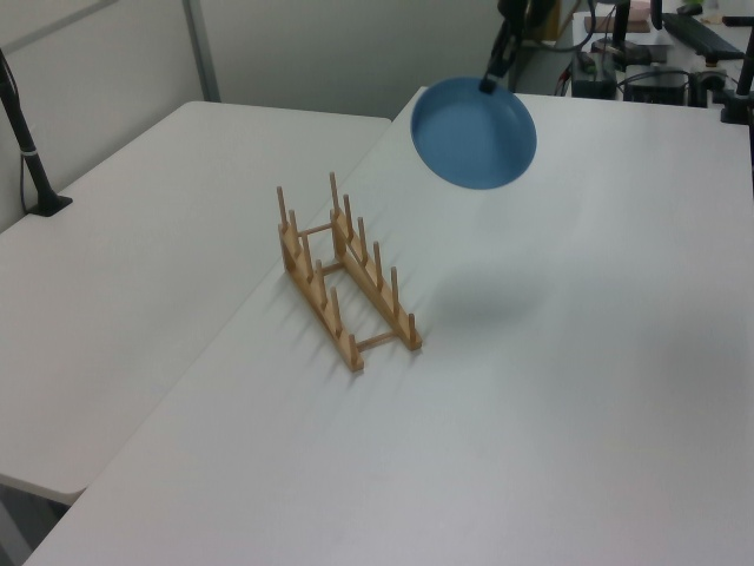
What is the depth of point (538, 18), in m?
1.007
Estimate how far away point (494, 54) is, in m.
1.073
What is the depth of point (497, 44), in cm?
105.9
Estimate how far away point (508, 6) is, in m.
1.006
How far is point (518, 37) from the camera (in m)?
1.023
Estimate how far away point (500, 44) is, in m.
1.058
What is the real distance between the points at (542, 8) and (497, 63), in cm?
9.4
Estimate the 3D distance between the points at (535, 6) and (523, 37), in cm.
6.0
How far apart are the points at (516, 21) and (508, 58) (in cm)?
5.0
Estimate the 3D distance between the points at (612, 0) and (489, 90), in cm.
27.3
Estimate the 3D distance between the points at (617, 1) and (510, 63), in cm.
18.9
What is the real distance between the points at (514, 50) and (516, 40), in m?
0.027
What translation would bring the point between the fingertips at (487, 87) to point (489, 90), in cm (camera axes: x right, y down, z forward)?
0.2, 0.7, -1.3
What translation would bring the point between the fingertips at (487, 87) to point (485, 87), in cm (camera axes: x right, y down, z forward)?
-0.4, 0.4, -1.5
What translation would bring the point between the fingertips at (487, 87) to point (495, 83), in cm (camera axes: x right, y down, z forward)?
1.0, -0.2, -1.8
